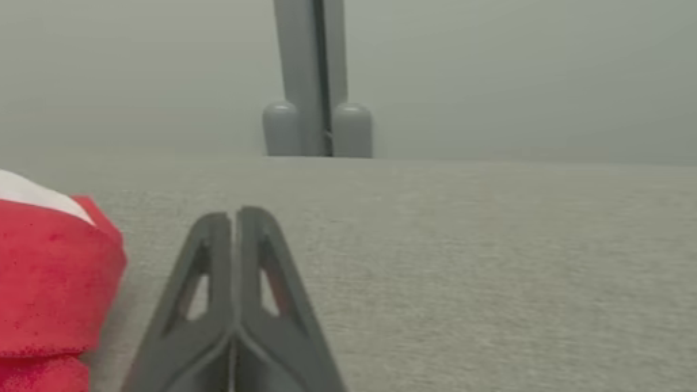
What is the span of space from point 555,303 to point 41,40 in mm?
606

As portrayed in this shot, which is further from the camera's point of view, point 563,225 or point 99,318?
point 563,225

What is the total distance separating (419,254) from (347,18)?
0.385 metres

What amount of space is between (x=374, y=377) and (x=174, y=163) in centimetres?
19.3

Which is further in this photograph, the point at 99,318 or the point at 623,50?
the point at 623,50

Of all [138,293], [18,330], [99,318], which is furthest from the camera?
[138,293]

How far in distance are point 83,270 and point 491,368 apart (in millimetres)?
140

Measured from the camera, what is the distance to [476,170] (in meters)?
0.352

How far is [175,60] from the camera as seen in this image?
2.186 feet

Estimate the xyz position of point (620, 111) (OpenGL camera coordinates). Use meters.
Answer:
(0.236, 0.076, -0.646)

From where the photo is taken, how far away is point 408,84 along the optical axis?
65.6cm

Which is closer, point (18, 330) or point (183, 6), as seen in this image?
point (18, 330)

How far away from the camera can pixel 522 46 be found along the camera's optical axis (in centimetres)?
62.0

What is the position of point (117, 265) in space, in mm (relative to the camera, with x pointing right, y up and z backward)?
(-86, -26, -240)

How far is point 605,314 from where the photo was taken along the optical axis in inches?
10.10

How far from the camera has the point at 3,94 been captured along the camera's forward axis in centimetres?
71.1

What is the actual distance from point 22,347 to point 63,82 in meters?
0.573

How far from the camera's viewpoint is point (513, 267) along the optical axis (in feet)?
0.917

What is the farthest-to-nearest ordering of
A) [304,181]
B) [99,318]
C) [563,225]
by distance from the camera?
[304,181]
[563,225]
[99,318]

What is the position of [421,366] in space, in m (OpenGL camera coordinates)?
(0.023, -0.057, -0.233)

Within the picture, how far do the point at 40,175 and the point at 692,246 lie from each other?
31.9 centimetres

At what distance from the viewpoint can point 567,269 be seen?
0.278m

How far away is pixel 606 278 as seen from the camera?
0.274m
